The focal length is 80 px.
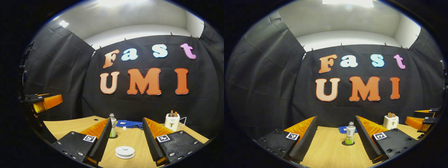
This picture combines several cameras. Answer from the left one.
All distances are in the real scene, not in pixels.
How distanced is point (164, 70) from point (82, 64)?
121.7 cm

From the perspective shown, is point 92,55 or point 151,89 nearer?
point 151,89

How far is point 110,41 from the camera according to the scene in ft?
4.435

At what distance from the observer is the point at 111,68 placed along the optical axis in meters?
1.003

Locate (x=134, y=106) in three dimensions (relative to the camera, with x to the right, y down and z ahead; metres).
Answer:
(0.229, 0.266, 0.719)

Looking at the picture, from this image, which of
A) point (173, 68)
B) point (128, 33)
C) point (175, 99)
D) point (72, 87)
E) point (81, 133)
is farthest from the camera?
point (128, 33)

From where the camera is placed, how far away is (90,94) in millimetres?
1062

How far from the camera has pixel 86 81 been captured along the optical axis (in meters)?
1.176

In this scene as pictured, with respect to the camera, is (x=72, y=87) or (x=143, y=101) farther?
(x=72, y=87)

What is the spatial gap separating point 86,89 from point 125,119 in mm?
761

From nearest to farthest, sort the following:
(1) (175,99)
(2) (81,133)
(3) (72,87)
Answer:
1. (2) (81,133)
2. (1) (175,99)
3. (3) (72,87)

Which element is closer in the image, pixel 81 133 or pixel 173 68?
pixel 81 133

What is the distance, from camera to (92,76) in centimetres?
115.3

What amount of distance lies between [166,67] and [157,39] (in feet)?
1.958

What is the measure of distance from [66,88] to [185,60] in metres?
1.514

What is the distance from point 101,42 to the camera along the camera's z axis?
1.537m

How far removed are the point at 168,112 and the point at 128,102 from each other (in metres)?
0.451

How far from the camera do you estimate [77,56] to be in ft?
3.645

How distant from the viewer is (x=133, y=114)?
0.714m

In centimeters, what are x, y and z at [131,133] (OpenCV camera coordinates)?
(13.5, 46.4, 46.9)

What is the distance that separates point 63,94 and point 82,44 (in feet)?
3.551

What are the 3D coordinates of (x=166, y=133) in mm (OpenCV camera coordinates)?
(73, 83, 63)

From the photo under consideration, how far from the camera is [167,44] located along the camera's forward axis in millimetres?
648
